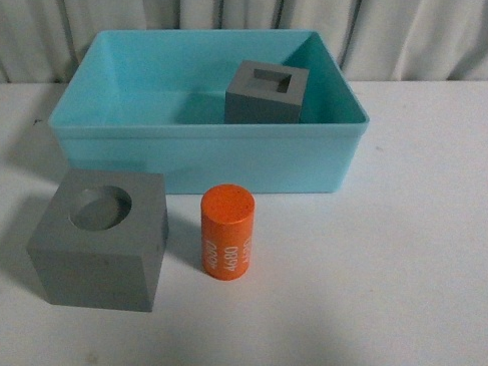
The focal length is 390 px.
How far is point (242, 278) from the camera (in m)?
0.353
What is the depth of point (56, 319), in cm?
35.1
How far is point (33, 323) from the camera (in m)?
0.343
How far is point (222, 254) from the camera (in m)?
0.341
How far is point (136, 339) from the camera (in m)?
0.346
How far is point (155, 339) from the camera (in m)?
0.334
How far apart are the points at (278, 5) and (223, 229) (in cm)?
37.9
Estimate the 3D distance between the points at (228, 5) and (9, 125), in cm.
40.3
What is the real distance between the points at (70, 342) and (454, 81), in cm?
70.0
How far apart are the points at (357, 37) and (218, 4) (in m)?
0.223
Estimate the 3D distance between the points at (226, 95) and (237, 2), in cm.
17.5
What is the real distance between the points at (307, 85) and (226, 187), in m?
0.204
